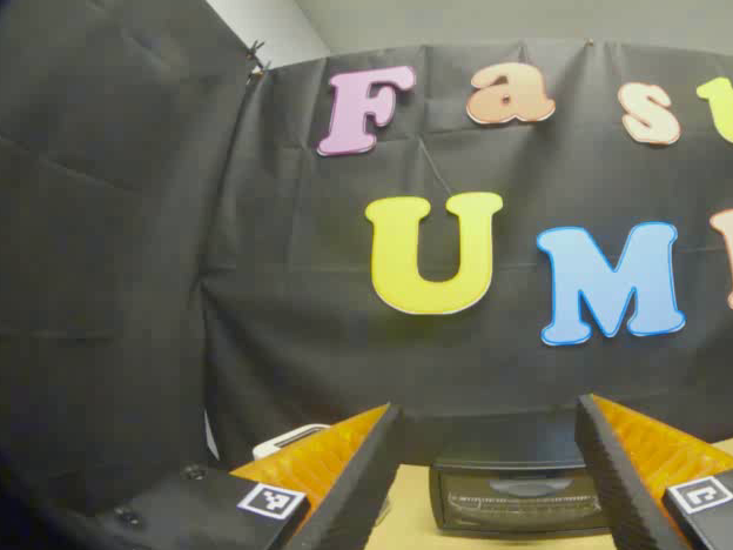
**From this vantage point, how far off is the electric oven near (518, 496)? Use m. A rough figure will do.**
0.46 m

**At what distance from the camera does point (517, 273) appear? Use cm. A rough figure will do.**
84 cm

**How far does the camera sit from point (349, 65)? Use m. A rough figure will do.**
1.19 m

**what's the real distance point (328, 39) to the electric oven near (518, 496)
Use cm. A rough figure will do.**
330 cm

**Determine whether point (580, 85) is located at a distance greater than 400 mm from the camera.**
yes

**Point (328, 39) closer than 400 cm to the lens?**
yes

